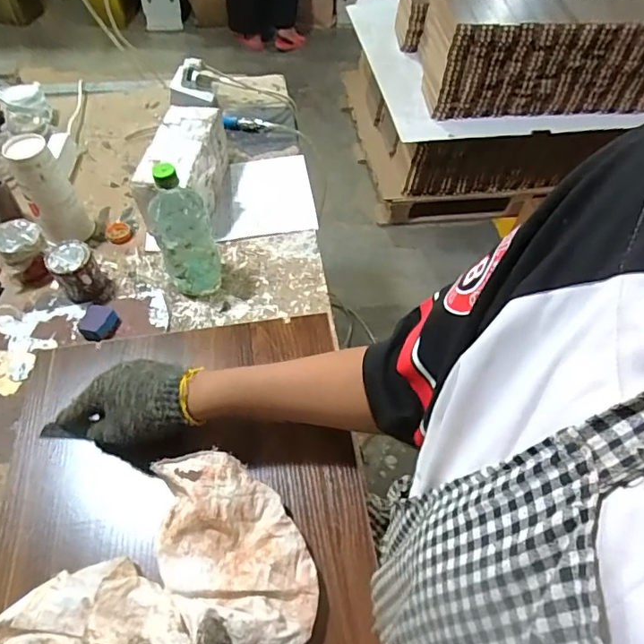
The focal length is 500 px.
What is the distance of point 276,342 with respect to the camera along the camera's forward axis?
57.4cm

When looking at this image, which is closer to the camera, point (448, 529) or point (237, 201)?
point (448, 529)

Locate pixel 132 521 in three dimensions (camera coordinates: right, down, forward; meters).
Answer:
(-0.178, 0.187, 0.458)

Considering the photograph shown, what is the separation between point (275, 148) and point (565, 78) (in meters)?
1.30

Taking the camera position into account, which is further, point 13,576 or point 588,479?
point 13,576

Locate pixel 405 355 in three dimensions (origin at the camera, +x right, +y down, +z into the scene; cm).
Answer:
(6.9, 2.8, 41.9)

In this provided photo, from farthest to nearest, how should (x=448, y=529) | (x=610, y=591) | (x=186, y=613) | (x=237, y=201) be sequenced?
(x=237, y=201) → (x=186, y=613) → (x=448, y=529) → (x=610, y=591)

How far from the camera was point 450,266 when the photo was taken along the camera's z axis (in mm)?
1888

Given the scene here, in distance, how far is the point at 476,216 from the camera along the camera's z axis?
2.18 m

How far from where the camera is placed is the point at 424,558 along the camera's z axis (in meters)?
0.28

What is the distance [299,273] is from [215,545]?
1.528 ft

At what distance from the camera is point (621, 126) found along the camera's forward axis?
1.91 meters

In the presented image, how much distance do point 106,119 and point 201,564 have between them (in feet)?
3.30

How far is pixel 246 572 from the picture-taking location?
395 mm

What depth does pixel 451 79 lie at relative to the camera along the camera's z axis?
68.45 inches

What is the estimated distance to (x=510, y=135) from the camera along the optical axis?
6.083ft

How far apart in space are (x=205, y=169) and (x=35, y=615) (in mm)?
644

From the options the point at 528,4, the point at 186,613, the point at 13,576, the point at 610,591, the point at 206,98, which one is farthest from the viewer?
the point at 528,4

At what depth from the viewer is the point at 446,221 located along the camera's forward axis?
212.7 cm

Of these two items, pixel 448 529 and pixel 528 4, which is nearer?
pixel 448 529

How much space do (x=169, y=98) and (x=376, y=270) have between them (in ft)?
3.37

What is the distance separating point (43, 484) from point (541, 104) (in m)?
1.98

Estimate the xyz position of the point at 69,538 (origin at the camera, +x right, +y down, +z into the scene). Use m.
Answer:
(-0.238, 0.204, 0.456)
